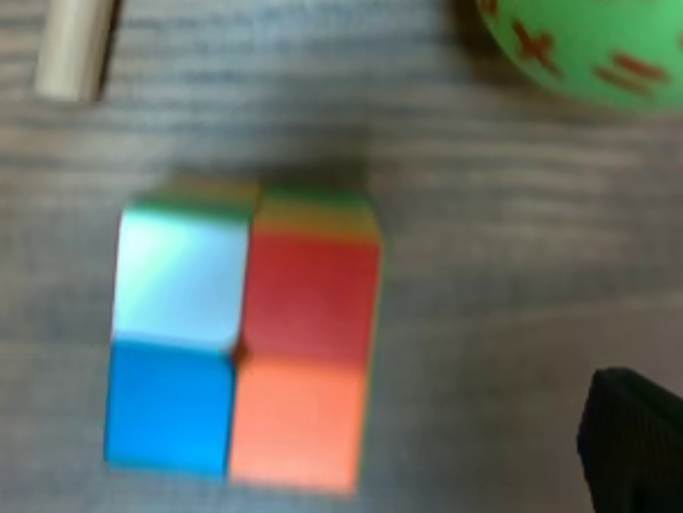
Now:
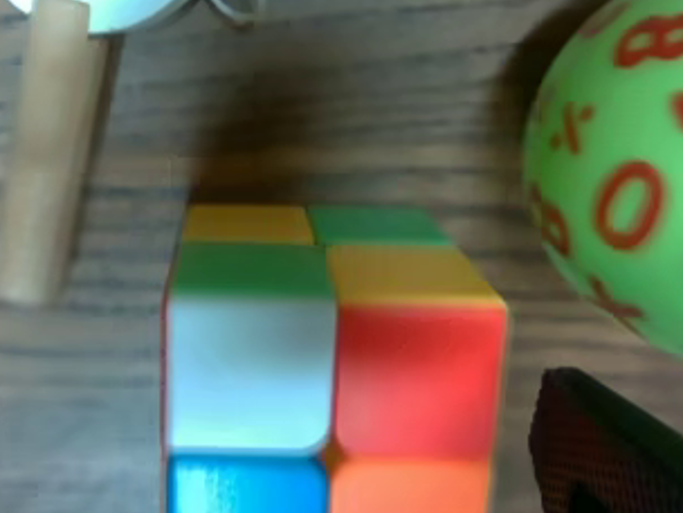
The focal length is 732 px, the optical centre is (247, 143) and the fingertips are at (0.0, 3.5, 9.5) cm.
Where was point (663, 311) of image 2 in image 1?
[564, 29]
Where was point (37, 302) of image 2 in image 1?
[73, 98]
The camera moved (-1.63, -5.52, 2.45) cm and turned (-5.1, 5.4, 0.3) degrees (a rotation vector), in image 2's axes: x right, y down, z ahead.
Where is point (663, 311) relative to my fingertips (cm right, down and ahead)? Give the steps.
Match in image 1: (564, 29)
Lens distortion: small
Corrected for the turn = (564, 29) rotated by (5.1, -5.4, -0.3) degrees = (489, -35)
Parallax in y = -35 - 311 = -346 px
Pixels from centre = -35 - 143 = -178 px
Depth = (focal length * move down - pixels from centre * move ahead) / parallax = (732 * (-5.52) - (-178) * 2.45) / (-346) = (-4040.64 - (-436.1)) / (-346) = -3604.54 / (-346) = 10.4 cm
Right of the camera = (x - centre x) * depth / focal length = (663 - 247) * 10.4 / 732 = 5.9 cm
Down from the camera = (y - centre y) * depth / focal length = (311 - 143) * 10.4 / 732 = 2.4 cm
Offset = (right, down, depth) - fingertips = (5.9, 2.4, 10.4) - (0.0, 3.5, 9.5) = (5.9, -1.1, 0.9) cm
Between the fingers? no
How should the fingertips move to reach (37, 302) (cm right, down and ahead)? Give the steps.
Match in image 1: (73, 98)
Lens distortion: small
Corrected for the turn = (73, 98) rotated by (5.1, -5.4, -0.3) degrees = (-4, 31)
Parallax in y = 31 - 302 = -271 px
Pixels from centre = 31 - 143 = -112 px
Depth = (focal length * move down - pixels from centre * move ahead) / parallax = (732 * (-5.52) - (-112) * 2.45) / (-271) = (-4040.64 - (-274.4)) / (-271) = -3766.24 / (-271) = 13.9 cm
Right of the camera = (x - centre x) * depth / focal length = (37 - 247) * 13.9 / 732 = -4.0 cm
Down from the camera = (y - centre y) * depth / focal length = (302 - 143) * 13.9 / 732 = 3.0 cm
Offset = (right, down, depth) - fingertips = (-4.0, 3.0, 13.9) - (0.0, 3.5, 9.5) = (-4.0, -0.5, 4.4) cm
Between the fingers? no
